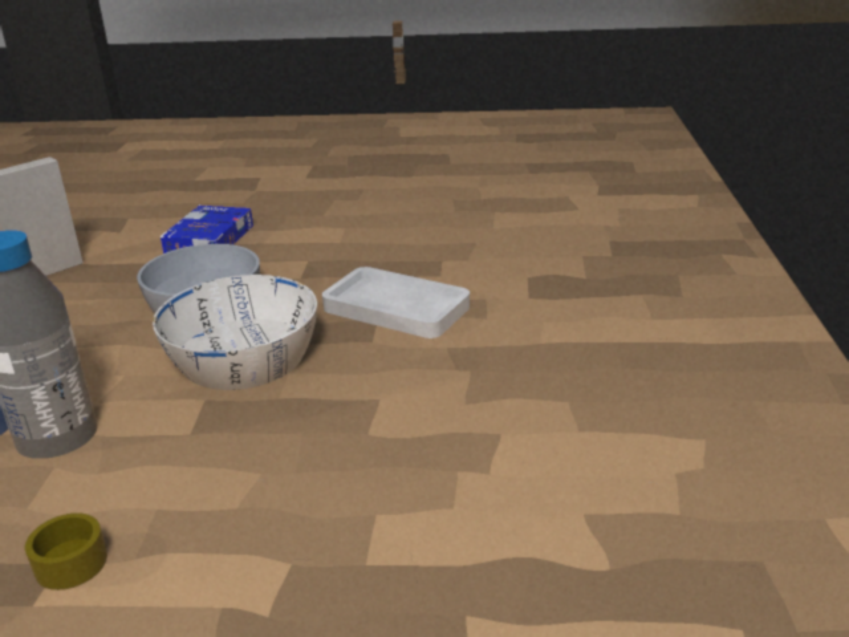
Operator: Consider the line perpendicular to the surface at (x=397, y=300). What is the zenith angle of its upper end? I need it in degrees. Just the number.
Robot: 0
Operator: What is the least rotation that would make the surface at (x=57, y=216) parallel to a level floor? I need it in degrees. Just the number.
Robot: 90
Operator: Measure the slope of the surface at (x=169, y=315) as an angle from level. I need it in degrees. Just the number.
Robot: 78
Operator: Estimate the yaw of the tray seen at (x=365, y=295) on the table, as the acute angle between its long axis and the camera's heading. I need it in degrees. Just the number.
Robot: 59
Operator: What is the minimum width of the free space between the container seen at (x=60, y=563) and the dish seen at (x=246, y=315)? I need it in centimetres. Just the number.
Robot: 14
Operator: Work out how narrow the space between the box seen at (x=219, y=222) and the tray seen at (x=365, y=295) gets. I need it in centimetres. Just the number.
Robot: 14
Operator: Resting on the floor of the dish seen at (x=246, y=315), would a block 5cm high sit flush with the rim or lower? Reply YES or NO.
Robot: NO
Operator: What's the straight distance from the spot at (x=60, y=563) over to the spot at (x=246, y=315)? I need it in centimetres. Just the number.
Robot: 28
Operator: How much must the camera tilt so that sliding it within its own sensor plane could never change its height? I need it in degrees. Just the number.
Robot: 61
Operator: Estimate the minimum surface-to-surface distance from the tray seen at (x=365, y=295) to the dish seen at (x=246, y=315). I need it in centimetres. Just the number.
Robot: 3
